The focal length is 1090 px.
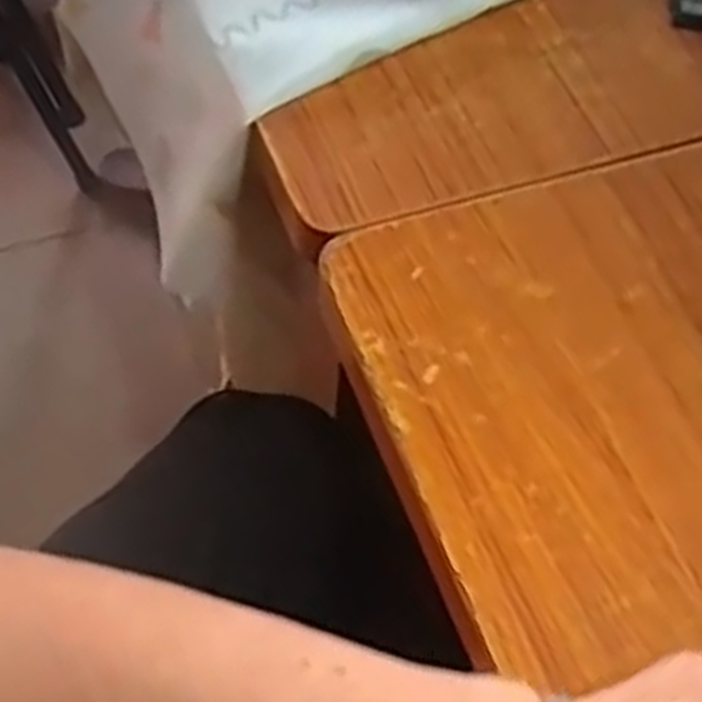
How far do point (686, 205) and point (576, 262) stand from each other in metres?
0.07

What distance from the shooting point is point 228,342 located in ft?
3.71

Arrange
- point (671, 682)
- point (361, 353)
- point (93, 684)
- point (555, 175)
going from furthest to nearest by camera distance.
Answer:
point (555, 175) → point (361, 353) → point (671, 682) → point (93, 684)

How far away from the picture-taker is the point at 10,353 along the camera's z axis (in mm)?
1141

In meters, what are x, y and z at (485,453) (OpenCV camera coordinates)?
(0.055, 0.042, 0.449)

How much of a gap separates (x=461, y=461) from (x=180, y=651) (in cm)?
16.7

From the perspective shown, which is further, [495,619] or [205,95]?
[205,95]

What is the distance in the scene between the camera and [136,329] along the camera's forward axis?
113.2 centimetres

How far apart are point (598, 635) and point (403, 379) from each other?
13.3 cm

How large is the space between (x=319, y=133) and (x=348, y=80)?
4.0 centimetres

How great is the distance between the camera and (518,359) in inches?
18.65

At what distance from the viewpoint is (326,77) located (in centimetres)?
55.8

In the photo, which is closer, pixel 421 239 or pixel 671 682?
pixel 671 682

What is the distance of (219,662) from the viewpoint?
316mm

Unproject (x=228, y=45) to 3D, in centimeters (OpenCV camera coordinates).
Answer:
(-6.2, -15.5, 56.3)

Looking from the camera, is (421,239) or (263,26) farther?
(263,26)

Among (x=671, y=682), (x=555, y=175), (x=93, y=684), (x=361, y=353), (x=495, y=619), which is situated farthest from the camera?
(x=555, y=175)

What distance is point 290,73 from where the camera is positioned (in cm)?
55.3

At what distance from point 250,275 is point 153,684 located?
0.80 meters

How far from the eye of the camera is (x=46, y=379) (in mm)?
1139

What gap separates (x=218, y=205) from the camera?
0.58 m

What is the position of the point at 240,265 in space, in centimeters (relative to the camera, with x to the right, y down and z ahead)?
(-10.8, -8.4, 108.7)

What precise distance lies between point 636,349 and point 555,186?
0.10 m
